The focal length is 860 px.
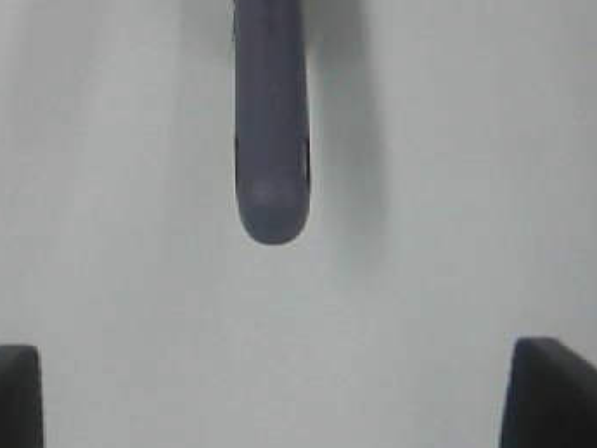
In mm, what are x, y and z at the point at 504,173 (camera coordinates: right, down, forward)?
(104, -26, 442)

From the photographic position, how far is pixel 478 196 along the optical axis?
439mm

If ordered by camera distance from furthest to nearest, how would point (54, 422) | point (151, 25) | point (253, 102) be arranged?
1. point (151, 25)
2. point (54, 422)
3. point (253, 102)

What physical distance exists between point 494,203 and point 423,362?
0.088 meters

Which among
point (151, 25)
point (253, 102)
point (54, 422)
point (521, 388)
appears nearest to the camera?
point (521, 388)

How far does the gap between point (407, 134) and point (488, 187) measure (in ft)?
0.161

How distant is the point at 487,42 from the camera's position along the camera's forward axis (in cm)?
46.4

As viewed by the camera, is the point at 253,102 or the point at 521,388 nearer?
the point at 521,388

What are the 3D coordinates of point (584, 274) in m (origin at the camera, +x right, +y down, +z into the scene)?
(0.138, 0.024, 0.428)

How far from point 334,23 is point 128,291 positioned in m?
0.181

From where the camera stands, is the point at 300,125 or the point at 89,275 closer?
the point at 300,125

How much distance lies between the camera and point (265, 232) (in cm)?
30.8

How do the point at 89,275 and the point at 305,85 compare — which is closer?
the point at 305,85

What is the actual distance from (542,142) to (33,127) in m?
0.263

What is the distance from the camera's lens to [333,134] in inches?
17.59

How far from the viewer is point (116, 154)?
1.449 ft

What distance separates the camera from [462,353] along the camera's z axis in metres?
0.417

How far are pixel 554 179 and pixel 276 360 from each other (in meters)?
0.167

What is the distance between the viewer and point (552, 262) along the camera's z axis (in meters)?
0.430

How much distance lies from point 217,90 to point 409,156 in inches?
4.18

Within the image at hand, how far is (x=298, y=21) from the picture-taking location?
324mm

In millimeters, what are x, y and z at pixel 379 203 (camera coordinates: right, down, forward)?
(41, -11, 437)

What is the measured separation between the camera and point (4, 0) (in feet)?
1.535
